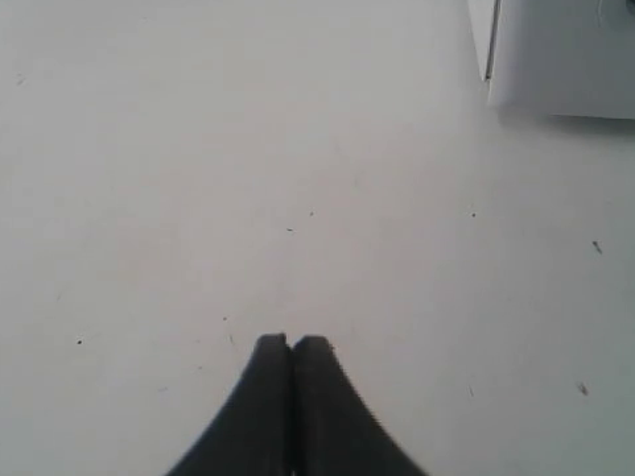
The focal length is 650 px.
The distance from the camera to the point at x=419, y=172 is thirty-five centimetres.
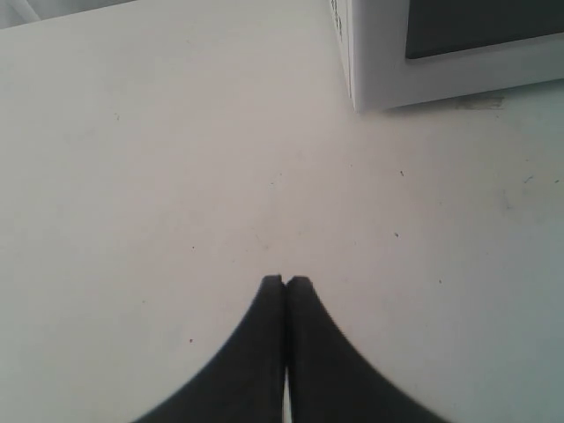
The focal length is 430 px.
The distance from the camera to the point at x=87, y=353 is forty-one centimetres.
